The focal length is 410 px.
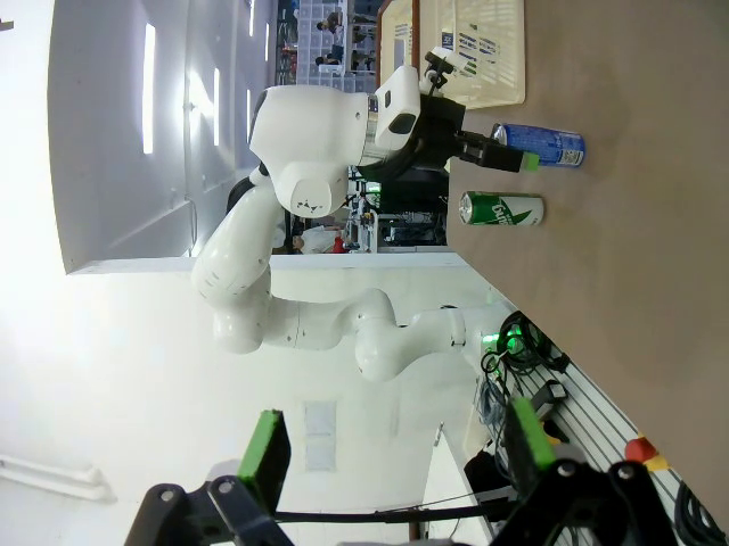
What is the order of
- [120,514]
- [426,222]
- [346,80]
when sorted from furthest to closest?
[346,80] → [426,222] → [120,514]

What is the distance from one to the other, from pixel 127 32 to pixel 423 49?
263.9 cm

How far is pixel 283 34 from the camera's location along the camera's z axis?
518.6 centimetres

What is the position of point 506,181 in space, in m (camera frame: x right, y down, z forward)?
(0.245, -0.181, 0.702)

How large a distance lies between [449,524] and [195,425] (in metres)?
1.53

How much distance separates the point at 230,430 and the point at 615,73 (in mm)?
2239

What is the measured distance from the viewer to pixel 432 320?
93.3 centimetres

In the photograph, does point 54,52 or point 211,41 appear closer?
point 54,52

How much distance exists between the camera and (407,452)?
227.3cm

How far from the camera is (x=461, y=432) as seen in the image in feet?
7.50

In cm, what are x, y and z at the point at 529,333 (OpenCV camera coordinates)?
(33.3, 10.9, 81.8)

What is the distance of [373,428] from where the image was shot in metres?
2.18

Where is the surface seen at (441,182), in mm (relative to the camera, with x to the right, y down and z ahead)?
(506, -707, 2846)

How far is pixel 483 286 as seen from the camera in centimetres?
195.0

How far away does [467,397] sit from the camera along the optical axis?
7.219 ft

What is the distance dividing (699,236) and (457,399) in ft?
6.64

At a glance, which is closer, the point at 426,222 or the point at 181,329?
the point at 181,329

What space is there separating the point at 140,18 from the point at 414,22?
2.82 meters

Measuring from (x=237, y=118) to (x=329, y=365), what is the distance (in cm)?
399.3

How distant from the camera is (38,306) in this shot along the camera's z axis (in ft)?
5.55

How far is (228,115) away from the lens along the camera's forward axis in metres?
4.54

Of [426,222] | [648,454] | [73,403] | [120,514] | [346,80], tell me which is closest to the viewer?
[648,454]
